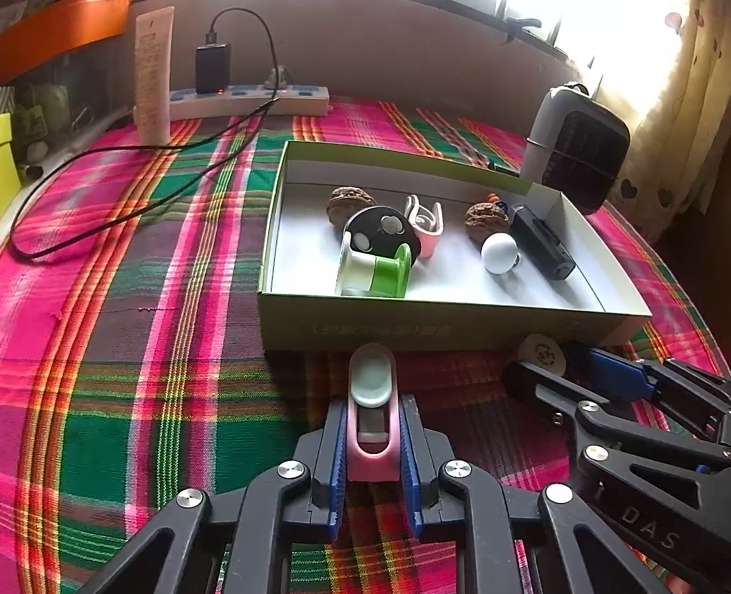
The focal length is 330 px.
### Between the tray at x=424, y=327 and pixel x=282, y=458, which is at greater depth? Answer in JSON.
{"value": "tray at x=424, y=327"}

### i need the depth for the plaid cloth at x=101, y=386
(Unit: centimetres) Answer in JSON.
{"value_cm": 10.8}

### Which is nearer in depth, the small pink clip-like holder at x=371, y=413 or pixel x=554, y=335? Answer in JSON.
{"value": "small pink clip-like holder at x=371, y=413"}

